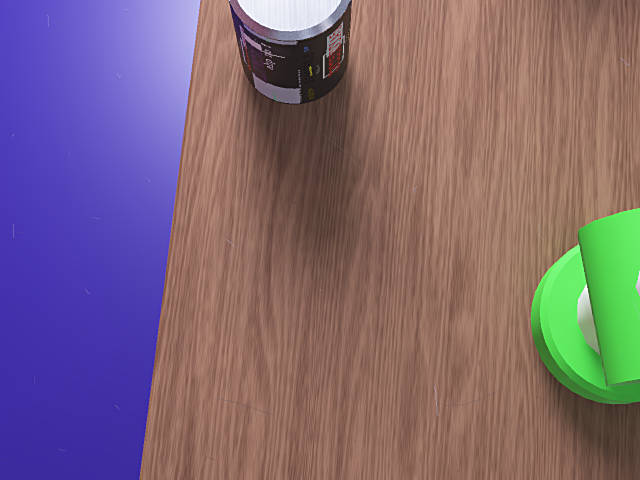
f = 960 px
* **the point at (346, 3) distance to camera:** 55.9 centimetres.
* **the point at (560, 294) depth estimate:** 59.3 centimetres.
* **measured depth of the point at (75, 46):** 134.7 centimetres.
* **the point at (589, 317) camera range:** 56.4 centimetres.
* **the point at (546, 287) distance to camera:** 59.7 centimetres.
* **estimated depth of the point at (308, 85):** 62.5 centimetres.
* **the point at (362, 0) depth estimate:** 67.6 centimetres.
